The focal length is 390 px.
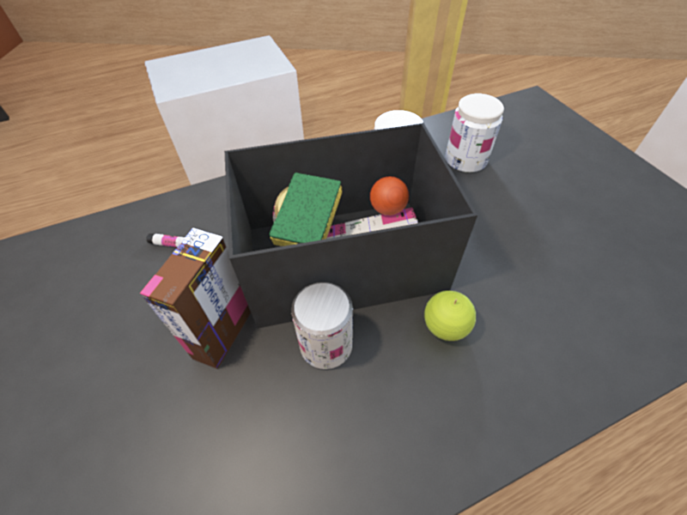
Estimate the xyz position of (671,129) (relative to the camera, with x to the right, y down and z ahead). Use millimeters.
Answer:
(1247, -487, 1494)

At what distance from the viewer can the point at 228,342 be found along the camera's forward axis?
55.3 cm

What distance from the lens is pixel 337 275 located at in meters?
0.517

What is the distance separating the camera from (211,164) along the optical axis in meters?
1.958

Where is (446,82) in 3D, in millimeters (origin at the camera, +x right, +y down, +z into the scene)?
(592, -1009, 2271)

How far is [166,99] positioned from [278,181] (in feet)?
4.354

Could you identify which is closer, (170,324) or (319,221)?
(170,324)

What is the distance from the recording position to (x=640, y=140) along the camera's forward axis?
7.628 ft

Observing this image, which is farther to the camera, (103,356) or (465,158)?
(465,158)

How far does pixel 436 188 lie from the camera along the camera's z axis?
1.915 feet

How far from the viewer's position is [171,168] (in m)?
2.238

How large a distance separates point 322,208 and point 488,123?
373 mm

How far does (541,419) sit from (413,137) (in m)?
0.432

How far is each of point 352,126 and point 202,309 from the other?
2.190 metres

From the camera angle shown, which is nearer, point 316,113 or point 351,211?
point 351,211

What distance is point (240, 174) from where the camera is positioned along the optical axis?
0.599 metres

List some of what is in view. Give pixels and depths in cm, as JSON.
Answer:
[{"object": "box", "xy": [199, 297], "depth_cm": 45.1}, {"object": "sponge", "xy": [306, 210], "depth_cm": 52.1}, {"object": "ball", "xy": [389, 196], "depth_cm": 56.1}, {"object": "can", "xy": [323, 324], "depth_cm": 46.0}]

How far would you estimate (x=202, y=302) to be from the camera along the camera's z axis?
1.505ft
